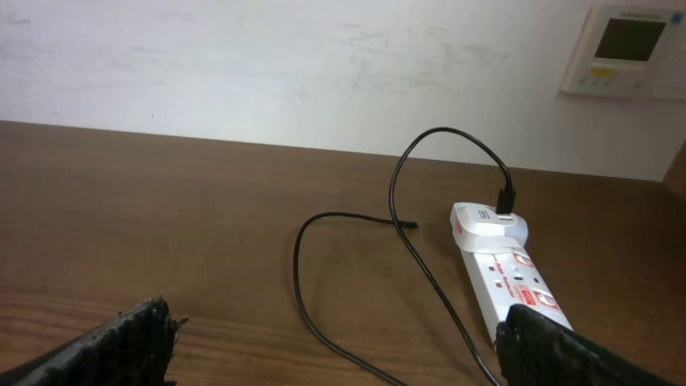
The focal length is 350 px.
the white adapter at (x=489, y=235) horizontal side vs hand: right
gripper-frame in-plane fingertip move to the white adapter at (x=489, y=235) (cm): right 14.8, then down 11.3
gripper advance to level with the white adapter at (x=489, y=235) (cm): 22.8
